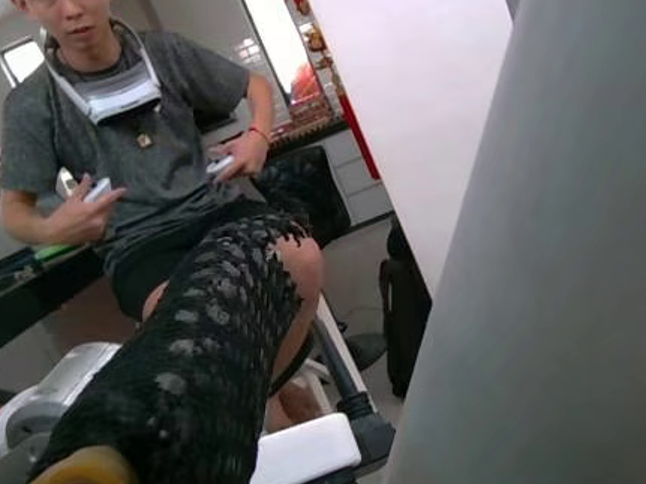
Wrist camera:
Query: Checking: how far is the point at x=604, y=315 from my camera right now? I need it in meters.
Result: Around 0.059m
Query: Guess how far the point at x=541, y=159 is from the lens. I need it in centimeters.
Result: Around 5.9cm
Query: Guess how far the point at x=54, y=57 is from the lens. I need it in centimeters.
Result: Around 119.7cm
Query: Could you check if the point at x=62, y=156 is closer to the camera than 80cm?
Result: Nope
